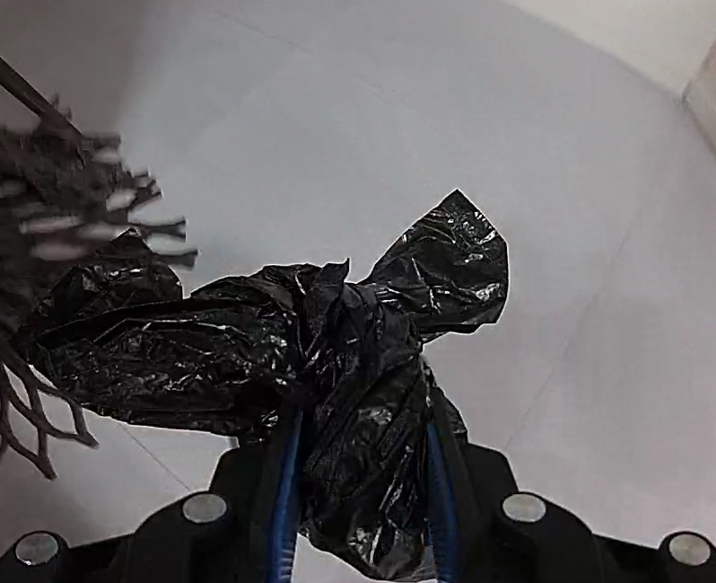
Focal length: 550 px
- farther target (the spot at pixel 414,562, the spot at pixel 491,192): the spot at pixel 491,192
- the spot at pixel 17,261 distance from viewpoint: 12.9 centimeters
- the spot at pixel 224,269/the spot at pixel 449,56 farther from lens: the spot at pixel 449,56
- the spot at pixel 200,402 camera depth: 11.3 centimeters
